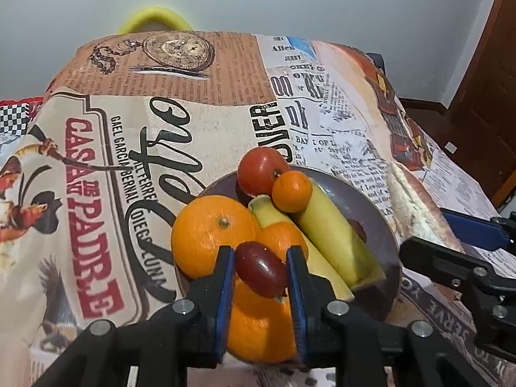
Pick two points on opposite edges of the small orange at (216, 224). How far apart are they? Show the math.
Real span ~ 6.1 cm
Opposite edges: (174, 258), (242, 205)
Apparent span = sqrt((242 - 174)**2 + (258 - 205)**2) = 86 px
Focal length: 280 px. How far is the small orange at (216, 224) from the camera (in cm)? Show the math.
Distance from the camera = focal length * real span / apparent span = 280 * 6.1 / 86 = 19.9 cm
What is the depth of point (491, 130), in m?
1.439
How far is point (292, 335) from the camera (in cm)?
14.7
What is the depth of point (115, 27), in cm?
92.8
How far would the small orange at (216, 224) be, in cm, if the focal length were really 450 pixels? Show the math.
Distance from the camera = focal length * real span / apparent span = 450 * 6.1 / 86 = 31.9 cm
